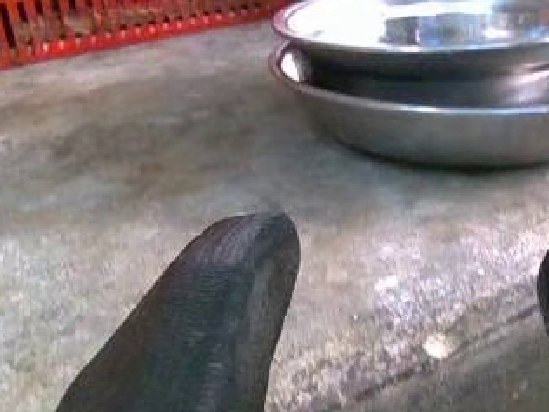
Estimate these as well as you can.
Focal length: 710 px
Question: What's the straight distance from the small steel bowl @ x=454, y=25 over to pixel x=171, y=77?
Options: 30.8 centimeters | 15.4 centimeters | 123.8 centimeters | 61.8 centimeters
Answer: 15.4 centimeters

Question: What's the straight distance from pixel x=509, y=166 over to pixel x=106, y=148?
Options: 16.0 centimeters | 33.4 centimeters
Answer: 16.0 centimeters

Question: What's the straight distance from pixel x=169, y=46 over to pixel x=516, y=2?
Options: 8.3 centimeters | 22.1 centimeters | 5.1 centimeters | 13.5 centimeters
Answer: 22.1 centimeters

